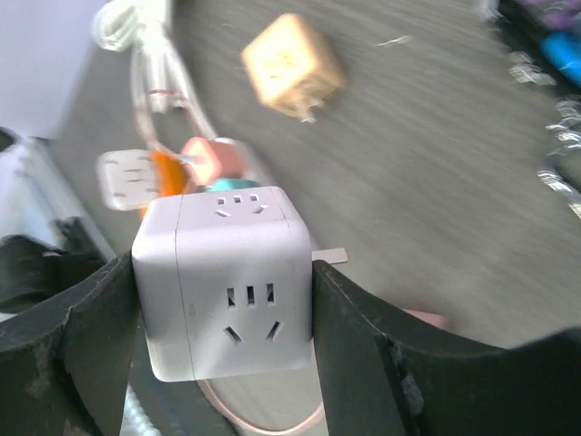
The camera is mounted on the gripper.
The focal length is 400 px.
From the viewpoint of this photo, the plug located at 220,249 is twelve centimetres away.
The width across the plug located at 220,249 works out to six centimetres.
